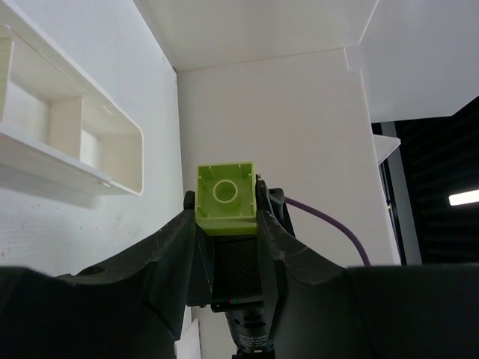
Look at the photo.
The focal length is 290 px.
Relative position in the image: is the white tray @ column 65, row 134 right or left of the lime green lego @ column 225, row 209? Answer: left
Picture-wise, does getting the white tray @ column 65, row 134 to the lime green lego @ column 225, row 209 require moving it down or up? Answer: down
Does a forward move of 10 cm take the gripper's fingertips past the white tray @ column 65, row 134? Answer: no
Versus the white tray @ column 65, row 134, is the lime green lego @ column 225, row 209 closer or farther in camera depth? Answer: closer
